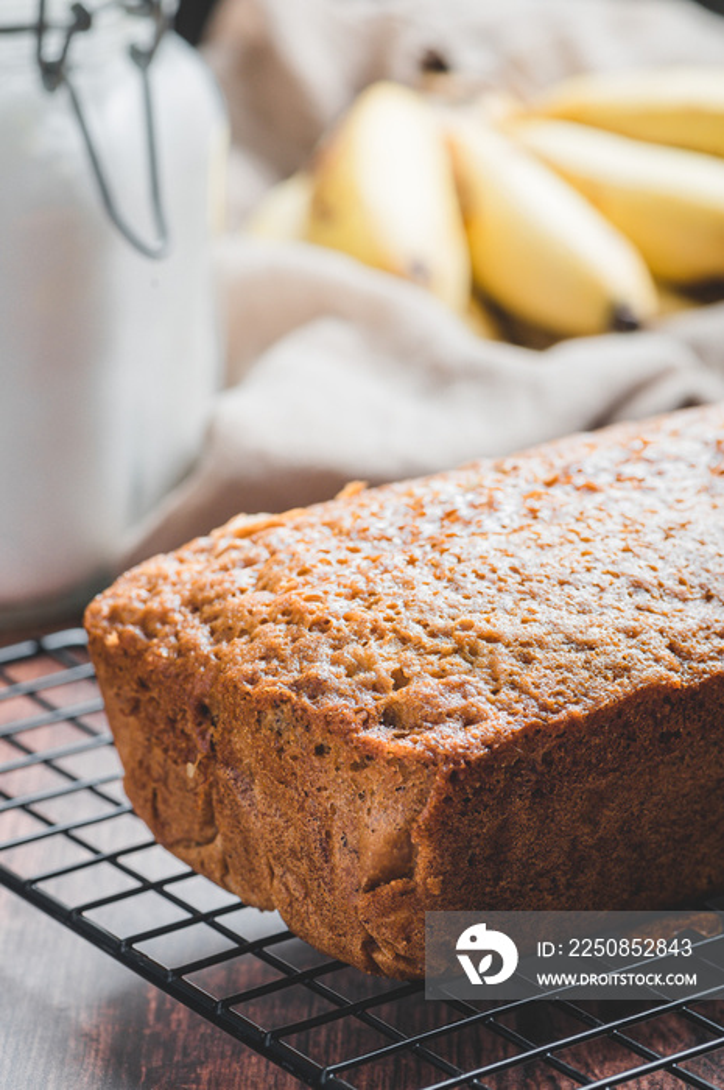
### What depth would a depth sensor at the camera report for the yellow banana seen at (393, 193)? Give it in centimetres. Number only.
75.0

